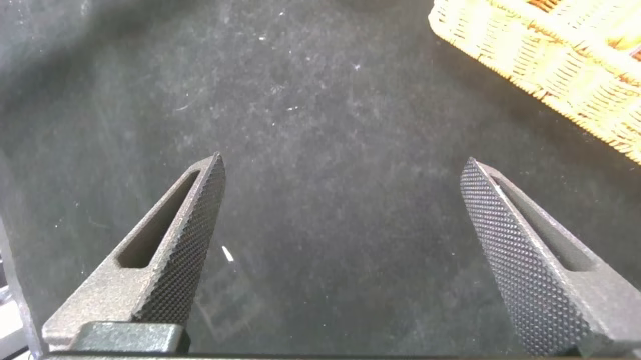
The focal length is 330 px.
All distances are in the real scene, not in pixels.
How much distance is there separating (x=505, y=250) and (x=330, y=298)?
16.9 cm

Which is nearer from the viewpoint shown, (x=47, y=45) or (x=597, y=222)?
(x=597, y=222)

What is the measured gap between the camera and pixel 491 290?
0.733ft

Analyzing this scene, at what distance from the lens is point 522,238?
9.2 centimetres

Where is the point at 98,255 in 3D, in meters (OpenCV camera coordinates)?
(-0.211, 0.069, 0.310)

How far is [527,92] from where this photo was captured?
0.26 metres

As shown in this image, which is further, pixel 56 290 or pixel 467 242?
pixel 56 290

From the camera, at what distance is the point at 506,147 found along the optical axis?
0.25 metres

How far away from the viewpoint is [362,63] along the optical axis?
0.31 m

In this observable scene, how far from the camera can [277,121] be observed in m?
0.31

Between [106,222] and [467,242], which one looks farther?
[106,222]

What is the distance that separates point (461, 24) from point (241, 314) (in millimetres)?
299

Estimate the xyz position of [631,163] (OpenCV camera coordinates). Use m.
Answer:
(0.219, -0.014, 0.225)

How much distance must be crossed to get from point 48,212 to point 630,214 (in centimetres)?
51.2

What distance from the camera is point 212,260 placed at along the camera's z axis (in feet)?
0.92

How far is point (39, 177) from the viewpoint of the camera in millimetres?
360

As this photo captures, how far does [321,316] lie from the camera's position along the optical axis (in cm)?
24.5

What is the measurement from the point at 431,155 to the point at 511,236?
0.17m

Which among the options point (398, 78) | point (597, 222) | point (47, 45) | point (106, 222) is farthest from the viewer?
point (47, 45)

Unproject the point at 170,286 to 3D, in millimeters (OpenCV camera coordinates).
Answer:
(-39, 28, 86)

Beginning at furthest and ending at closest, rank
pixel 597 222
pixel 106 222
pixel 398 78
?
1. pixel 106 222
2. pixel 398 78
3. pixel 597 222

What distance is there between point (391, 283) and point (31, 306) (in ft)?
1.13

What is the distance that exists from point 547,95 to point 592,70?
4.2 centimetres
